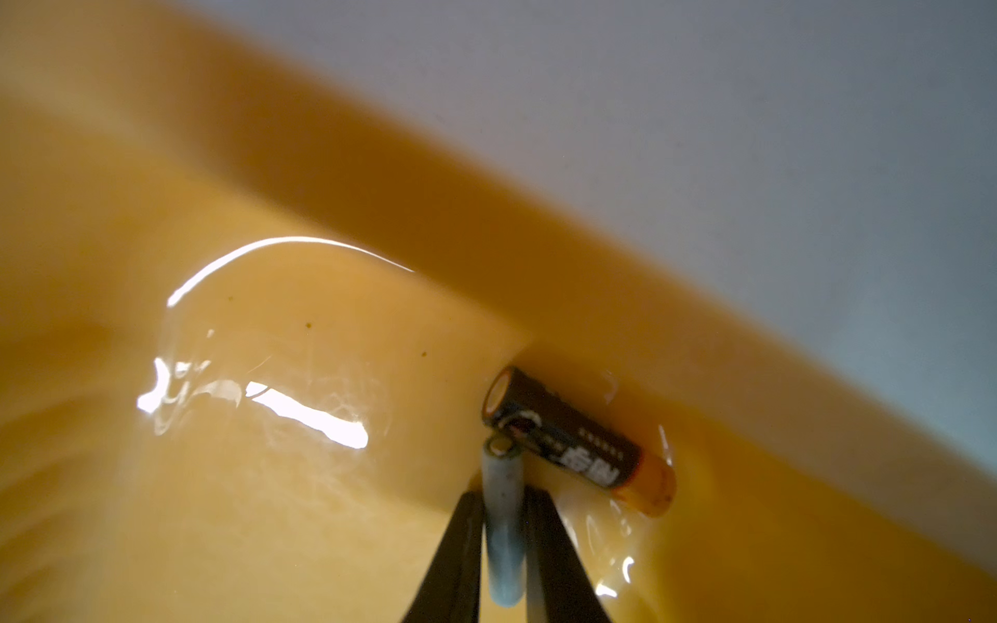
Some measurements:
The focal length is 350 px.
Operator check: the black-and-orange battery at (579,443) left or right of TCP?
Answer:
right
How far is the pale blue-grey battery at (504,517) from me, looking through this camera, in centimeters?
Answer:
8.5 centimeters
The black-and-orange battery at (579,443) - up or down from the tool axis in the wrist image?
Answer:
up
